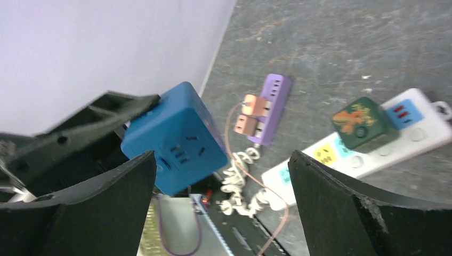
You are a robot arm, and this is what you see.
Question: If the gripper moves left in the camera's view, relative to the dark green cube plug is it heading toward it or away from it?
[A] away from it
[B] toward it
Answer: [A]

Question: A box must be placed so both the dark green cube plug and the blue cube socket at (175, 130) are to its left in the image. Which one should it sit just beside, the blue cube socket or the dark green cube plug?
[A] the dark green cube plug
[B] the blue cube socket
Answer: [A]

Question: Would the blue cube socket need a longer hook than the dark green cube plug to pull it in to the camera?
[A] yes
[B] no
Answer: [B]

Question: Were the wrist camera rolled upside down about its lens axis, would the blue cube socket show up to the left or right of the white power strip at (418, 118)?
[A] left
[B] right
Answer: [B]

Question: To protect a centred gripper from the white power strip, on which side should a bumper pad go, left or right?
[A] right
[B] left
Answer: [A]

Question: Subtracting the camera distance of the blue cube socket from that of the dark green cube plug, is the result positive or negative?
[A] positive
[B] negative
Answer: [A]

